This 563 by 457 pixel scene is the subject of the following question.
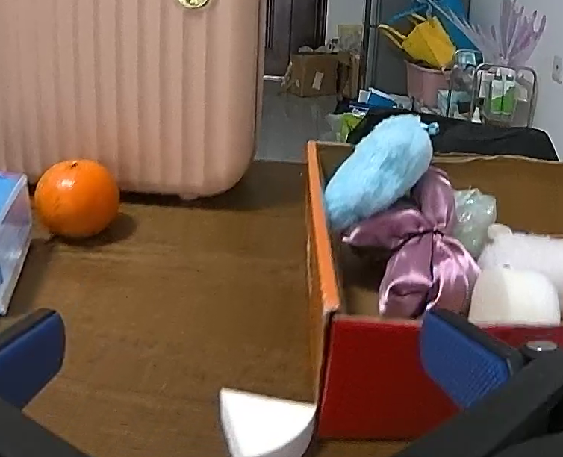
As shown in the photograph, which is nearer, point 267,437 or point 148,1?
point 267,437

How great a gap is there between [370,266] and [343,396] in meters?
0.167

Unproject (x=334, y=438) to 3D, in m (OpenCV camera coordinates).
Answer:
(0.025, 0.097, 0.245)

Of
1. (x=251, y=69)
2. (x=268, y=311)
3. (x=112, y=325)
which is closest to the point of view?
(x=112, y=325)

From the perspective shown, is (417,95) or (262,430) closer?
(262,430)

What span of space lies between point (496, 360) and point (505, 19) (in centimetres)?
248.5

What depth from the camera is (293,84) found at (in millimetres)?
4172

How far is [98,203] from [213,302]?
119 mm

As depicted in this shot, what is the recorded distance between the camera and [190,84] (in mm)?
415

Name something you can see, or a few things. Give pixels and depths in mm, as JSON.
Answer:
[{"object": "blue plush", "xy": [376, 171], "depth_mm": 315}, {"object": "white wedge", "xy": [264, 428], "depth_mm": 223}, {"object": "purple satin bow", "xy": [428, 253], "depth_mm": 310}, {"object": "pink suitcase", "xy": [92, 59], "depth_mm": 406}]

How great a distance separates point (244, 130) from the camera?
1.451 feet

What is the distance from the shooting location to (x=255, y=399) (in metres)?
0.238

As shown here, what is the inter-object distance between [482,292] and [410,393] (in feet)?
0.263

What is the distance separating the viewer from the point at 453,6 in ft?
7.670

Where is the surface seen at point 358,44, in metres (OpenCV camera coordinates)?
(0.604, -1.408, 4.123)

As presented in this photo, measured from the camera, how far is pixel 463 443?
71mm

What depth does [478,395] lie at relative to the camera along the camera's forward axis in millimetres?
109

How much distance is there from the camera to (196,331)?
1.035 feet
